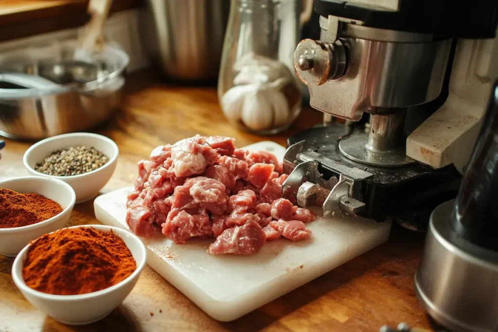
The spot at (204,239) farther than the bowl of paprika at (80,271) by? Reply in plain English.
Depth difference is 9.0 cm.
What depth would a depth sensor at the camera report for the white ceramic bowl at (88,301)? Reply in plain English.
56.9 cm, roughly.
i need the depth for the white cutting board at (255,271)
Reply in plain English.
It's about 63.7 cm away.
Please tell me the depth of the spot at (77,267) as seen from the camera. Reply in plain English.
About 58.8 cm.
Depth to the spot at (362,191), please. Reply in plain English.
It's roughly 67.1 cm from the lens.
